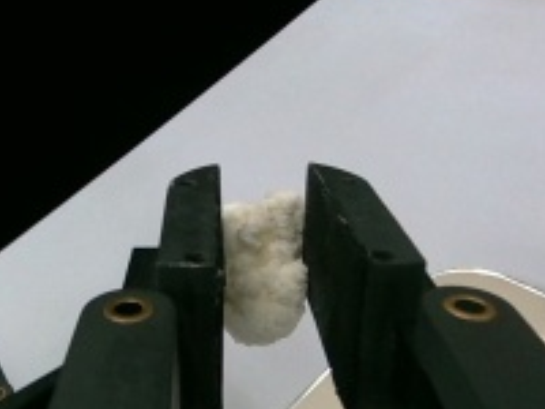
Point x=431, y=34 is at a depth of 0.445 m.
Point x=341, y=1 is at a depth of 0.575 m.
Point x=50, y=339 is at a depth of 0.372 m.
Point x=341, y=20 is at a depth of 0.541 m.
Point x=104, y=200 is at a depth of 0.482 m.
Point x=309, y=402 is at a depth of 0.243 m.
